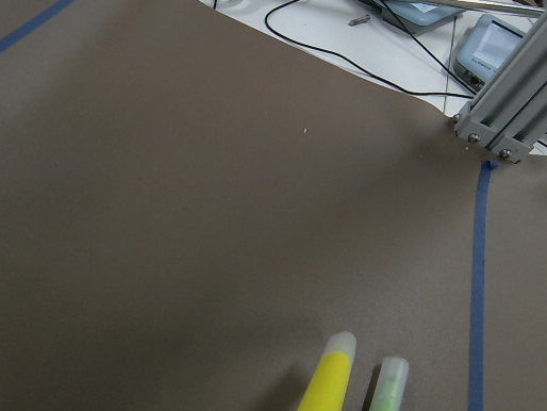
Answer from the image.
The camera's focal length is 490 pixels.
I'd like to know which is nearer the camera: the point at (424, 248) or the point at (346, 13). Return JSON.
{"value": "point at (424, 248)"}
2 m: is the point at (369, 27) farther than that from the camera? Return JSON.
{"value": false}
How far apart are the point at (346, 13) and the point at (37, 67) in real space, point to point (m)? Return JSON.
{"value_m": 0.548}
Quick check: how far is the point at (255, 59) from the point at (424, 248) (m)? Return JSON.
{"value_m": 0.222}
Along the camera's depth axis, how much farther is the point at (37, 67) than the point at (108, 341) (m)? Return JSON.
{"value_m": 0.098}
